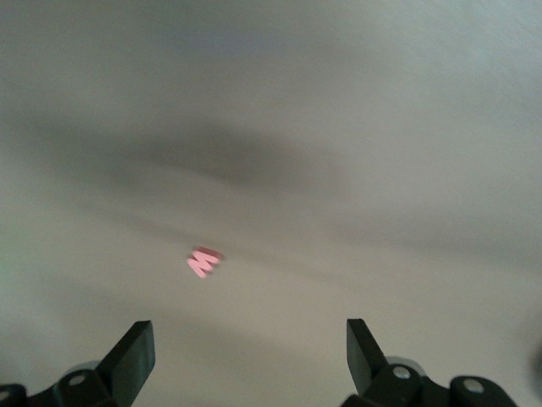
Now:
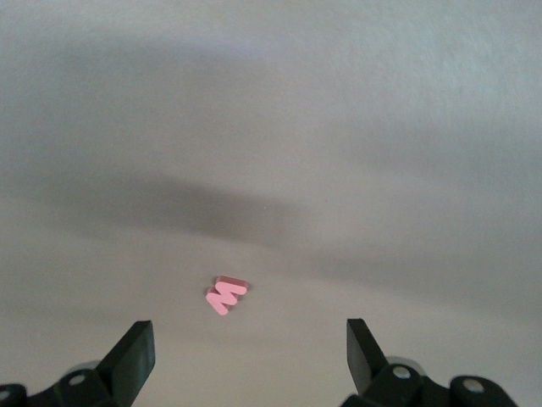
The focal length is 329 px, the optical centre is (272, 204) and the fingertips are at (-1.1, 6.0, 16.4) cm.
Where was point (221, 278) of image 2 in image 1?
[199, 248]
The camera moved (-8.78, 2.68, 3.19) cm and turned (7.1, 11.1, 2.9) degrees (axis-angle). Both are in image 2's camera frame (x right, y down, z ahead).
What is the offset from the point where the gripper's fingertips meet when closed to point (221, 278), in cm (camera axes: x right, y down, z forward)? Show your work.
Same point in image 1: (199, 248)
Lens distortion: small
With the camera's turn undone = (199, 248) rotated by (-7.1, -11.1, -2.9) degrees = (129, 301)
Shift in x = 129 − 221 = -92 px
Pixels from centre = 129 − 272 = -143 px
Depth = (focal length × move right − pixels from centre × move ahead) / shift = (329 × (-8.78) − (-143) × 3.19) / (-92) = (-2888.62 − (-456.17)) / (-92) = -2432.45 / (-92) = 26.4 cm
Right of the camera = (x − centre x) × depth / focal length = (221 − 272) × 26.4 / 329 = -4.1 cm
Down from the camera = (y − centre y) × depth / focal length = (278 − 204) × 26.4 / 329 = 5.9 cm
From the fingertips = (right, down, depth) − fingertips = (-4.1, 5.9, 26.4) − (-1.1, 6.0, 16.4) = (-3.0, -0.1, 10.0) cm
Is that point where the fingertips would close? no
